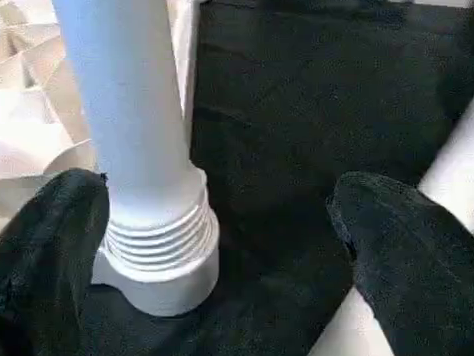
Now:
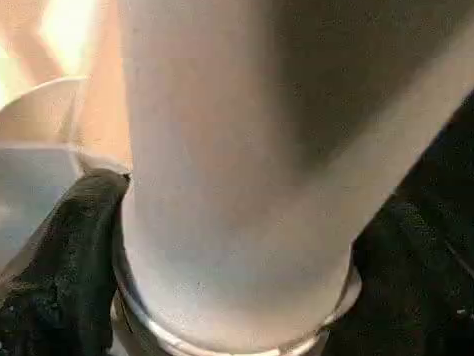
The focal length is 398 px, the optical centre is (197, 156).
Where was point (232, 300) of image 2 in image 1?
[155, 172]
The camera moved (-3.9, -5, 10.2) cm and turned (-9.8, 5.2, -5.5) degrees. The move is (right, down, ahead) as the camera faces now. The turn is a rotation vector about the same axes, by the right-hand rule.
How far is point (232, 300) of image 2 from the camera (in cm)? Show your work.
Same point in image 1: (155, 172)
Lens distortion: small
Corrected for the turn = (155, 172) rotated by (9.8, -5.2, 5.5) degrees = (119, 97)
Parallax in y = 97 − 300 = -203 px
Pixels from centre = 97 − 156 = -59 px
Depth = (focal length × move down − pixels from centre × move ahead) / parallax = (398 × (-5) − (-59) × 10.2) / (-203) = (-1990 − (-601.8)) / (-203) = -1388.2 / (-203) = 6.8 cm
